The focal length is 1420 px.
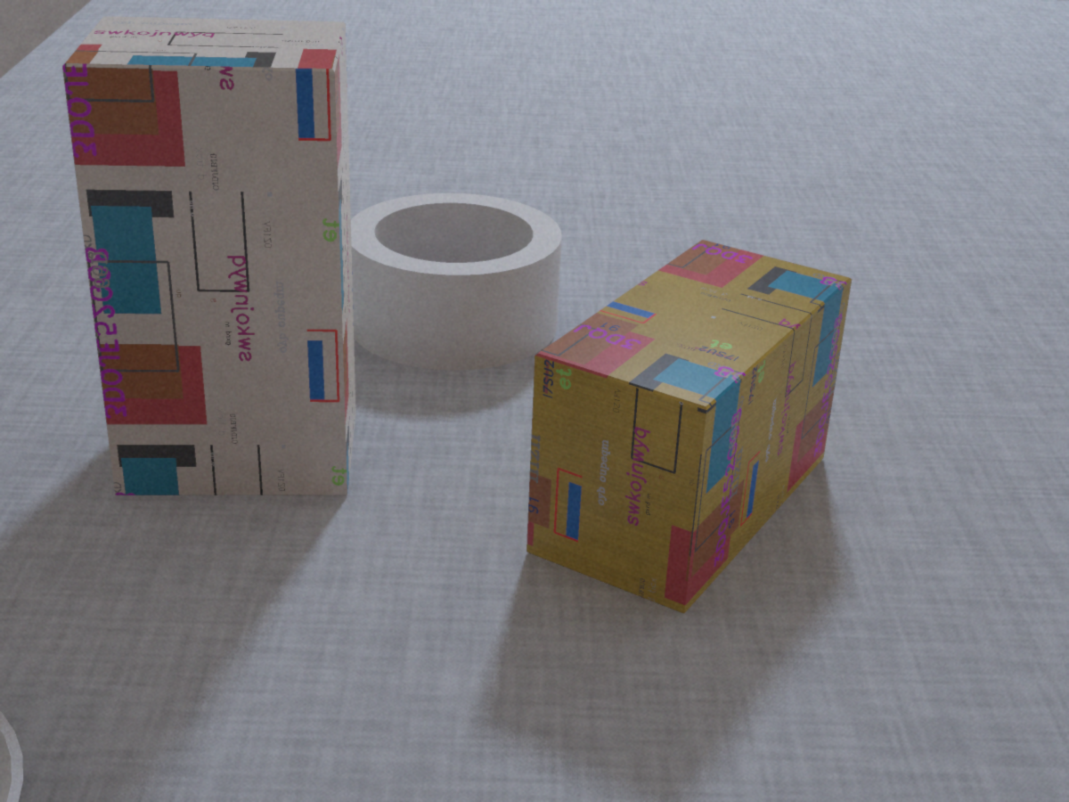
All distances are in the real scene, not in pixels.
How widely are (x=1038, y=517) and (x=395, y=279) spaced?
292mm

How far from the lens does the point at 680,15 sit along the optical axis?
4.178 feet

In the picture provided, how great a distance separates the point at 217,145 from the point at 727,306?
0.193 m

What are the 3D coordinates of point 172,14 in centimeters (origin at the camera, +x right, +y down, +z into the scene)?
(-30.8, -32.9, 120.8)

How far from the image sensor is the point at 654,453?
479mm

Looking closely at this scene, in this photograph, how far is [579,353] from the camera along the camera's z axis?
0.491 meters

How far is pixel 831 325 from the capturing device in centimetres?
55.3

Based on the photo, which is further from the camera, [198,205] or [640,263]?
[640,263]

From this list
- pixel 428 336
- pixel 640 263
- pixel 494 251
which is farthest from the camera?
pixel 640 263

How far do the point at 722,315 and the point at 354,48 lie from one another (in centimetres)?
69.6

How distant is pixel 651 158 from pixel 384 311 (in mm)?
334

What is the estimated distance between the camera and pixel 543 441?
50.4cm

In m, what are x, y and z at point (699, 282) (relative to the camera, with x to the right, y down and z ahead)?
(0.064, -0.046, 0.549)

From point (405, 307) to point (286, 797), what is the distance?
27.9 centimetres

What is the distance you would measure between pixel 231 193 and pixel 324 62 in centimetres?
5.6

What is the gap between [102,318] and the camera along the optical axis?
0.516 m

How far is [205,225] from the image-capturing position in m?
0.502

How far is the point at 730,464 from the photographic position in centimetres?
49.7

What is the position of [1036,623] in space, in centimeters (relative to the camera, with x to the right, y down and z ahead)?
(17.8, 7.9, 50.4)

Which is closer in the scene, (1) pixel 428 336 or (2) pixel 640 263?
(1) pixel 428 336

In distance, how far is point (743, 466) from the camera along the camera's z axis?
1.671ft

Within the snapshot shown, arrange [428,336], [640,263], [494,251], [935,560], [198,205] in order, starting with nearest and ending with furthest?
[198,205] → [935,560] → [428,336] → [494,251] → [640,263]
